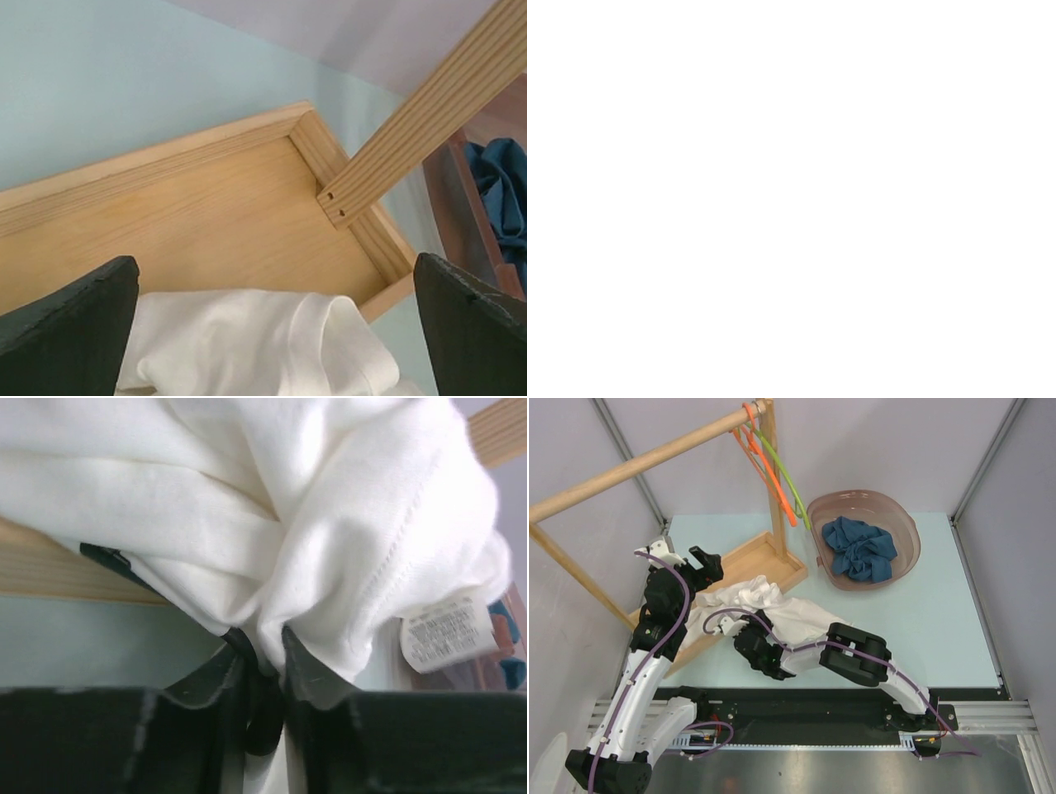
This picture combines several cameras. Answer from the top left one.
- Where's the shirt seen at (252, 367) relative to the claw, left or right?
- Hmm, left.
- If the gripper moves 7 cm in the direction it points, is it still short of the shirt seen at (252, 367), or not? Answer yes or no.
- no
